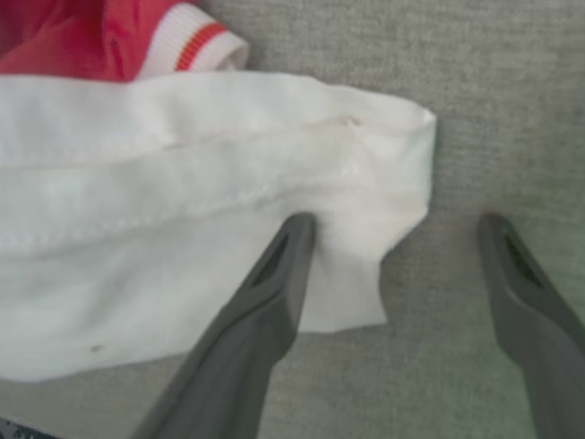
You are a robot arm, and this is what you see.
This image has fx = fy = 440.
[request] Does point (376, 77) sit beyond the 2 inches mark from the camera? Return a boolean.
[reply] true
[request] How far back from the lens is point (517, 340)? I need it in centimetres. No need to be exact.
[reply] Depth: 8 centimetres.
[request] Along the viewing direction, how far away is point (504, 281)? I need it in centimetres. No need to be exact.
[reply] That's 8 centimetres.
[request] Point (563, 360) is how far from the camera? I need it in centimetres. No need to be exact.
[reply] It's 6 centimetres away.
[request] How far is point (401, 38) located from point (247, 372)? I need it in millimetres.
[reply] roughly 85 millimetres
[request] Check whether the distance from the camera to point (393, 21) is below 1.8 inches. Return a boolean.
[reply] false
